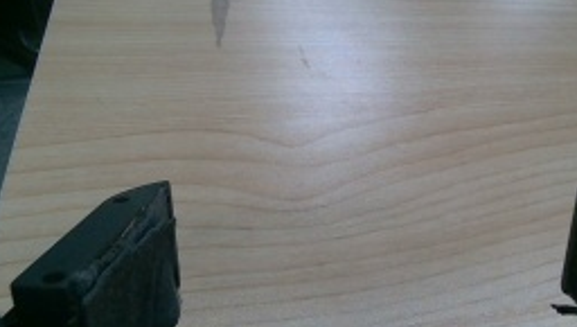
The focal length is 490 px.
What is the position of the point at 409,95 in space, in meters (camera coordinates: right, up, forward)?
(0.049, 0.027, 0.197)

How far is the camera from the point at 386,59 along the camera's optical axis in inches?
8.44

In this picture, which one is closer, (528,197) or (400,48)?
(528,197)

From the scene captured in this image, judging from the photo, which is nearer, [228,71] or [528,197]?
[528,197]

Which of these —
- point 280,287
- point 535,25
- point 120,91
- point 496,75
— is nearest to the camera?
point 280,287

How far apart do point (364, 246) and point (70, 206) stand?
88mm

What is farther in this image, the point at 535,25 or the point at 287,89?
the point at 535,25

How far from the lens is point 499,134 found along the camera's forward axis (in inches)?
7.19

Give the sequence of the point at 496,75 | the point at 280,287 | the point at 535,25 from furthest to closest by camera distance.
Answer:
the point at 535,25, the point at 496,75, the point at 280,287

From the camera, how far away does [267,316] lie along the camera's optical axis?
0.411 ft

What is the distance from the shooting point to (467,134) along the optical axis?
182 mm

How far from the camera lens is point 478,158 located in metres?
0.172

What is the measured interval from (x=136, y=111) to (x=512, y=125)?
14.2 cm

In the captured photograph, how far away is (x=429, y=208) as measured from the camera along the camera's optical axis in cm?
15.4

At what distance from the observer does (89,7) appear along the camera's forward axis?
23.1 cm

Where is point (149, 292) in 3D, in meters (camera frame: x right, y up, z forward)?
(-0.024, -0.022, 0.084)

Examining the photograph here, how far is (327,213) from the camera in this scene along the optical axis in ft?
0.496

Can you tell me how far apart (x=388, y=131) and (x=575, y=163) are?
70 millimetres

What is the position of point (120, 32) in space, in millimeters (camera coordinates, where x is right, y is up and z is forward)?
(-71, 55, 218)

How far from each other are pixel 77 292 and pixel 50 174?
0.106m

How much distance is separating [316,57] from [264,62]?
23 mm

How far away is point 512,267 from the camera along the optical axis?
13.9 centimetres

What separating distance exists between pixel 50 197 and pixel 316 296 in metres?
0.086
